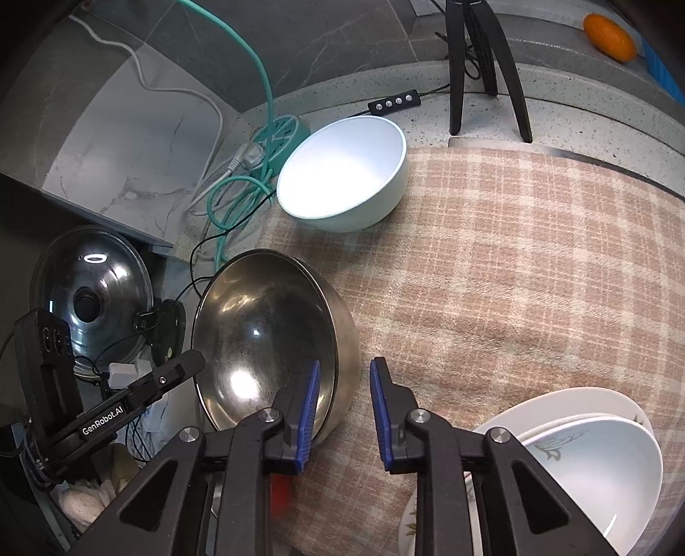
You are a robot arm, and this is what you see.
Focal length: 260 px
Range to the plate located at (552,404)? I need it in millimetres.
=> Around 108 mm.
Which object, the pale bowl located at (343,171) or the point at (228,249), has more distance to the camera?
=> The point at (228,249) sits farther back.
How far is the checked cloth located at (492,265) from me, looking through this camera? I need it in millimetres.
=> Close to 167 mm.
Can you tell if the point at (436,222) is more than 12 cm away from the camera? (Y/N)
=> Y.
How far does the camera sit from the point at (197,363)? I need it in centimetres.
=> Roughly 18.0 cm from the viewpoint.
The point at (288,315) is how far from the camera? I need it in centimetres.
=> Approximately 19.5 cm.
